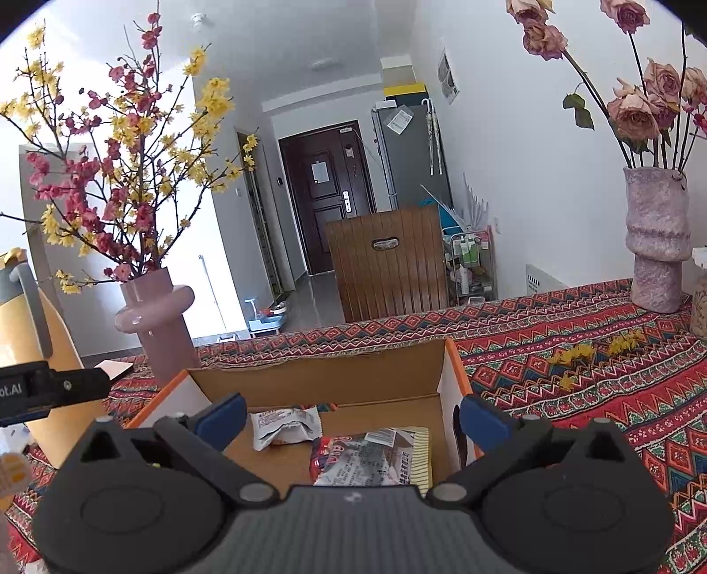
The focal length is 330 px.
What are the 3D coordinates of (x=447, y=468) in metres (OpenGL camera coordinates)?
(0.079, -0.128, -0.252)

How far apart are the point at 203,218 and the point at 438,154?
2138 millimetres

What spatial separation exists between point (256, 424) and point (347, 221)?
91.0 cm

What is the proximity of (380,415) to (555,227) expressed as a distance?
105.4 cm

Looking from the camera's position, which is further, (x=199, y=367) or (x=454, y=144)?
(x=454, y=144)

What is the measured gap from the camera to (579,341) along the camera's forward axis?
375 millimetres

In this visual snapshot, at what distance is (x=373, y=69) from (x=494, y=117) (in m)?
2.953

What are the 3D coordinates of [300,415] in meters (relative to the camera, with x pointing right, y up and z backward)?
(-0.057, -0.102, -0.337)

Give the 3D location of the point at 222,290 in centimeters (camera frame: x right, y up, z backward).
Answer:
(-117.2, 25.1, -275.9)

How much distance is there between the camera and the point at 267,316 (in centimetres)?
292.6

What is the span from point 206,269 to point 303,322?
3.357 ft

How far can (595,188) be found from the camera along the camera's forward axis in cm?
68.5

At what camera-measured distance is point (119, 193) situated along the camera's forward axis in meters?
0.366

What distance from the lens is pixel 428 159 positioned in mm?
2637

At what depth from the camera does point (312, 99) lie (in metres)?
3.732

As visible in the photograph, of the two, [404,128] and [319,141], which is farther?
[319,141]

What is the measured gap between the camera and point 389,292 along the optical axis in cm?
113.6

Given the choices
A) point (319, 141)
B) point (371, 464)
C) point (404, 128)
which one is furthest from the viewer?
point (319, 141)

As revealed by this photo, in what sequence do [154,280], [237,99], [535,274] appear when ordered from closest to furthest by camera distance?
[154,280]
[535,274]
[237,99]

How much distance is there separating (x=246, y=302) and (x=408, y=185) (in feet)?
5.920

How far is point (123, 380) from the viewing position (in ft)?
1.868

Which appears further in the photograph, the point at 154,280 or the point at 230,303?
the point at 230,303

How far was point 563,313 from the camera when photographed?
46.6 cm
